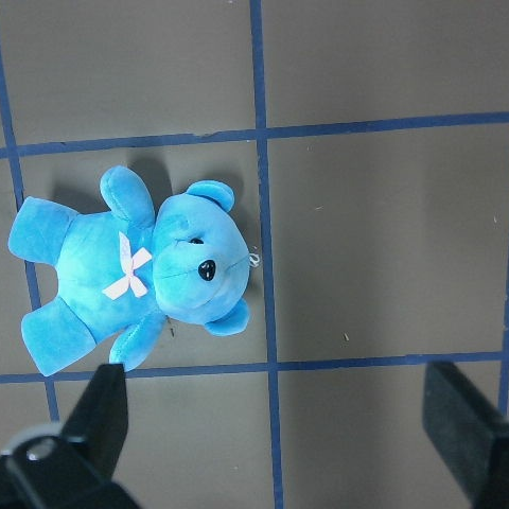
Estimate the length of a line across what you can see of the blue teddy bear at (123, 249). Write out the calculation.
Actual size ≈ 16.0 cm
Edges: (104, 174), (150, 350)
Size in pixels = √((150 - 104)² + (350 - 174)²) = 182 px
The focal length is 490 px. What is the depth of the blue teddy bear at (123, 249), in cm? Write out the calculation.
Depth = focal length · actual size / size in pixels = 490 · 16.0 / 182 = 43.1 cm
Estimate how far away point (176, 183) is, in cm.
46.8
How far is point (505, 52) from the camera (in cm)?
44.2
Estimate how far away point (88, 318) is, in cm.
43.1
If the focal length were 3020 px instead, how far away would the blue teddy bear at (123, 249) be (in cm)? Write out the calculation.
Depth = focal length · actual size / size in pixels = 3020 · 16.0 / 182 = 265.5 cm
